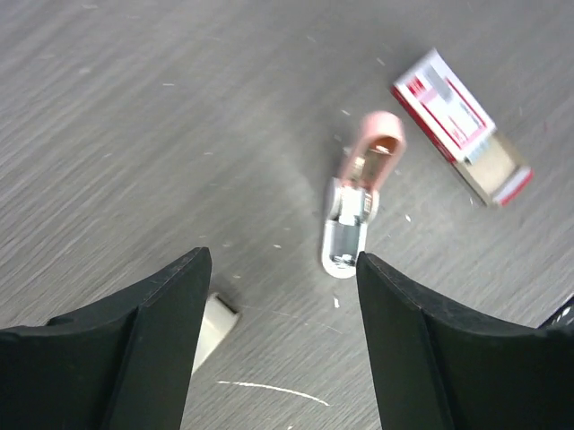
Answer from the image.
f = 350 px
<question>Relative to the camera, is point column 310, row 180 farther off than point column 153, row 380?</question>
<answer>Yes</answer>
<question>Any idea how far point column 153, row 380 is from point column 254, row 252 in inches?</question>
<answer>6</answer>
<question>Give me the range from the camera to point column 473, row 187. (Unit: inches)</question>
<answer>10</answer>
